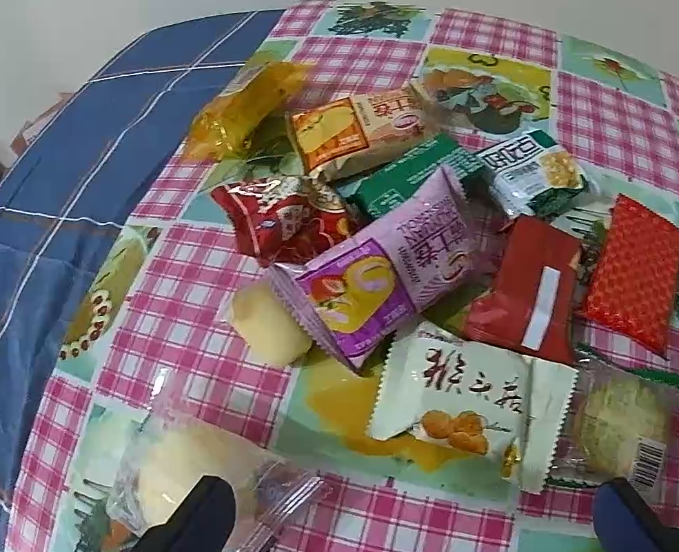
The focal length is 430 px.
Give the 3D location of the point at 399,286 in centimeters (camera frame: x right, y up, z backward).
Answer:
(2.7, -0.5, -19.1)

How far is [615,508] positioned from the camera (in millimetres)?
74

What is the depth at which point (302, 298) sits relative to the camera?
0.192m

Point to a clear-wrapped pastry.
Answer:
(185, 472)

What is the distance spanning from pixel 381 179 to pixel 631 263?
0.158m

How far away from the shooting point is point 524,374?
0.179m

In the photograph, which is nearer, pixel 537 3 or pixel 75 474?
pixel 75 474

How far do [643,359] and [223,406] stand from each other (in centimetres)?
23.1

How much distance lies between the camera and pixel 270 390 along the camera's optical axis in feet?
0.680

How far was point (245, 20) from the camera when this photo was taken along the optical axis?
0.484m

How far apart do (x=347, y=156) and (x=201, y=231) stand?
0.347 feet

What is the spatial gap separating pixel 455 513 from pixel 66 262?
1.047 feet

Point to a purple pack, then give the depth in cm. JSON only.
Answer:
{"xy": [380, 279], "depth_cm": 18.7}

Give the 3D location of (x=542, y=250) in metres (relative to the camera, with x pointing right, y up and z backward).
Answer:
(0.105, 0.017, -0.206)

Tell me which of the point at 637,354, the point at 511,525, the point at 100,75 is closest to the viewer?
the point at 511,525

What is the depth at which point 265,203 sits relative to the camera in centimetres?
21.6

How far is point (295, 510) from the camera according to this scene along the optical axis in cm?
15.1

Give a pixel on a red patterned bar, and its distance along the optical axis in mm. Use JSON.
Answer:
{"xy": [633, 271], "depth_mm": 207}

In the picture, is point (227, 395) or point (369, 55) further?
point (369, 55)

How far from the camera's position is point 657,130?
0.285 metres
